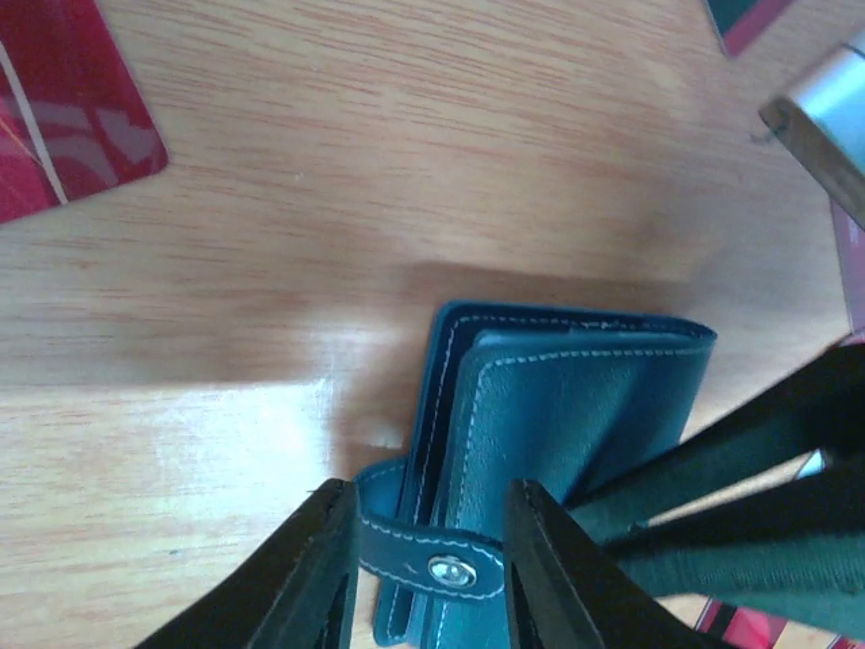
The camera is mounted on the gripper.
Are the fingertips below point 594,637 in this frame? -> No.
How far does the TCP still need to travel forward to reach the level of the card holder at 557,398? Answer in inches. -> Roughly 1.1 in ahead of the tips.
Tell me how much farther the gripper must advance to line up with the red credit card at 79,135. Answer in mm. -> Looks like 18 mm.
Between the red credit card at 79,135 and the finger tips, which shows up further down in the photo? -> In the photo, the finger tips appear further down.
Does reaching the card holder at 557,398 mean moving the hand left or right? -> That's right.
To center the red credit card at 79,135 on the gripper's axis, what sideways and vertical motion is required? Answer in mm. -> It's 58 mm left and 62 mm up.
